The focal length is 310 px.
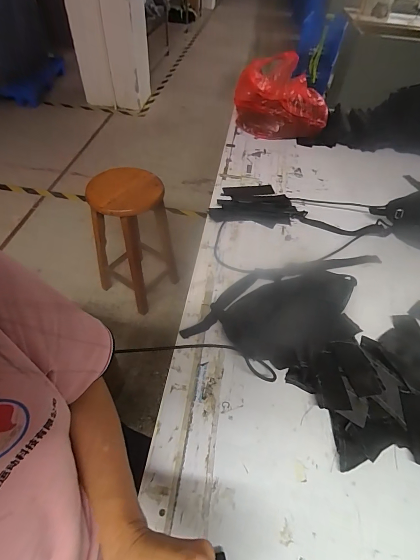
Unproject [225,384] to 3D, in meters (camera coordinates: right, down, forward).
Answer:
(0.027, 0.178, 0.520)

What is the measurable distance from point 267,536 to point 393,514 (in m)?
0.181

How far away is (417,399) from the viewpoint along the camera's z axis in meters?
0.502

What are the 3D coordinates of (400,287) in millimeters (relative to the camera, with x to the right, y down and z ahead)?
(424, 17, 682)

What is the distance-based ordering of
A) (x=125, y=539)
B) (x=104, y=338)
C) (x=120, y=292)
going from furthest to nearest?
1. (x=120, y=292)
2. (x=104, y=338)
3. (x=125, y=539)

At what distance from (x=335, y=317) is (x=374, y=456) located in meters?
0.235

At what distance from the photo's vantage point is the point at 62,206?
2.063 m

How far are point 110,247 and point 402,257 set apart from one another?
57.07 inches

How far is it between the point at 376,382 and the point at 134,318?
1.191 metres

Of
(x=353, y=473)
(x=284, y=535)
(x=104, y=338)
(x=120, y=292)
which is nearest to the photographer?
(x=104, y=338)

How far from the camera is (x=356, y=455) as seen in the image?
446mm

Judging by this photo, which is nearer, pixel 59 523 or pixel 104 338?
pixel 59 523

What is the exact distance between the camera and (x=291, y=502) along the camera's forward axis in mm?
419

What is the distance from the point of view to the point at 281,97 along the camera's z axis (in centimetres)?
104.5

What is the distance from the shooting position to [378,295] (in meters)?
0.659

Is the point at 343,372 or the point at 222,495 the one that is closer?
the point at 222,495

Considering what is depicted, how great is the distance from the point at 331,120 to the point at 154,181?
69.7 cm

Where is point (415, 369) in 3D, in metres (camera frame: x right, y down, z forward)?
(0.365, 0.159, 0.543)

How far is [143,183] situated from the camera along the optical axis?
117.8cm

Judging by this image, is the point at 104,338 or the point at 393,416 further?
the point at 393,416

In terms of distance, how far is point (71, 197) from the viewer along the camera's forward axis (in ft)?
6.798

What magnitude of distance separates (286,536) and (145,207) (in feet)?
3.261

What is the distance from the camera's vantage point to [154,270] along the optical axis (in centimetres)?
159.1
